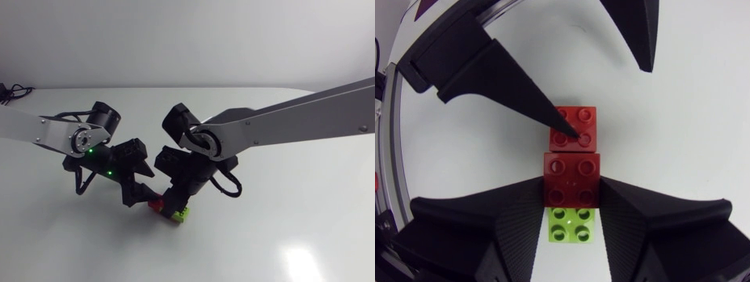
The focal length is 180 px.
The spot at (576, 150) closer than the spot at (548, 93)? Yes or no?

yes

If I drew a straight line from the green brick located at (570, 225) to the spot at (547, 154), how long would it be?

5.3 centimetres

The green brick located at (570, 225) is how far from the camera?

11.8 centimetres

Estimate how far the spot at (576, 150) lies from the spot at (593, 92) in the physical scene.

6.8 centimetres

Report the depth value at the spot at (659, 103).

14.7 centimetres

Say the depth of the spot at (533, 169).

16.0 centimetres

